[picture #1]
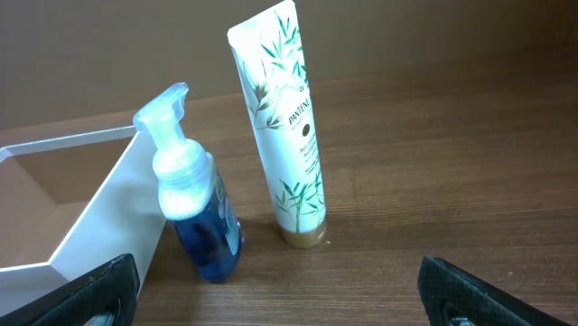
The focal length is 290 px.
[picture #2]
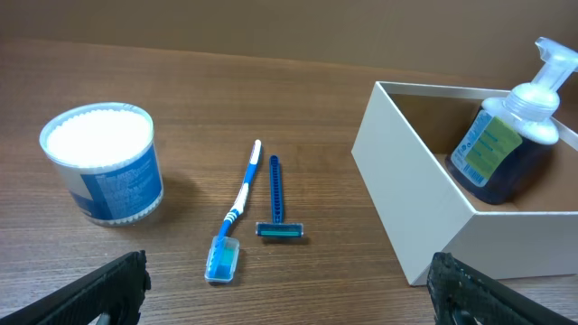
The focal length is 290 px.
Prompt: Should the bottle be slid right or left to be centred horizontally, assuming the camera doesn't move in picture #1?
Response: Right.

